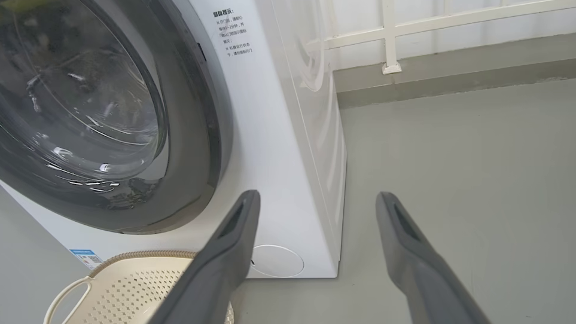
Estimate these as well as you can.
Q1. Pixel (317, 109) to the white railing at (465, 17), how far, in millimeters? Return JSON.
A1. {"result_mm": 797}

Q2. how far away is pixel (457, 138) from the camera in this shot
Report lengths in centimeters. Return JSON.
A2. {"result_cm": 78.5}

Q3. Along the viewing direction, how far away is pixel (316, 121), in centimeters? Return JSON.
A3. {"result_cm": 47.8}

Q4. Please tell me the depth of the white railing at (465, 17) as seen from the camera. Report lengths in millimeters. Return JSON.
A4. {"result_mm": 913}

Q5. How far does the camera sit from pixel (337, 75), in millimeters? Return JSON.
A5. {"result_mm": 1128}

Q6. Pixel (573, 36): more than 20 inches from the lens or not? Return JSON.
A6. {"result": true}

